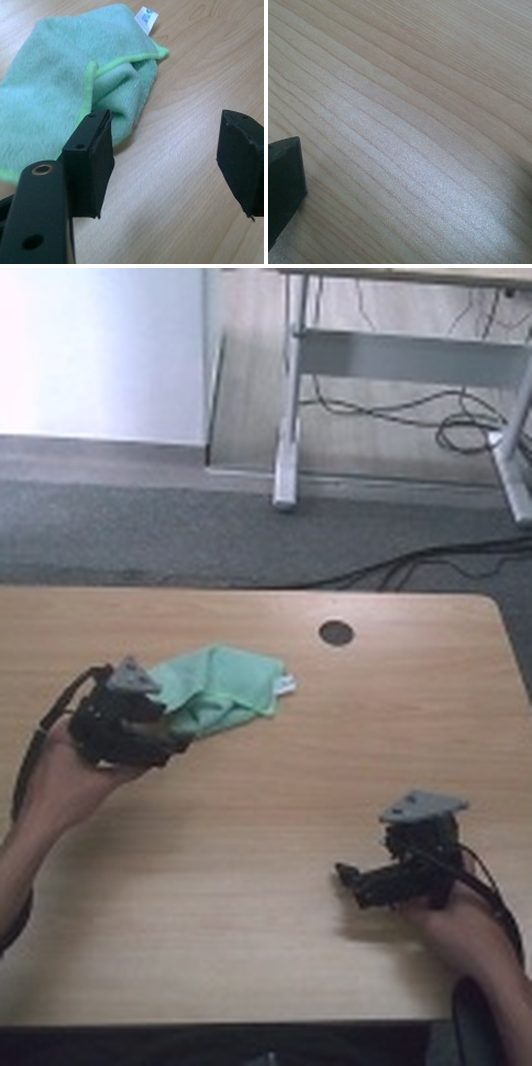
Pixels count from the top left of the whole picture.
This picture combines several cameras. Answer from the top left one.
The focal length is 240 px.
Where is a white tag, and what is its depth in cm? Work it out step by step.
Position in the image: (148, 17)
Edge pixels: (135, 15), (153, 24)
Size in the image = √((153 - 135)² + (24 - 15)²) = 20 px
True size ≈ 2.1 cm
Distance = focal length × true size / size in the image = 240 × 2.1 / 20 = 25.2 cm
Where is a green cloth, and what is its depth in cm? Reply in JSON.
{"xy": [49, 92], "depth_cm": 16.5}
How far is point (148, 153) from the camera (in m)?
0.193
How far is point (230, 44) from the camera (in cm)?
25.4
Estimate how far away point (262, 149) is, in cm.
7.7
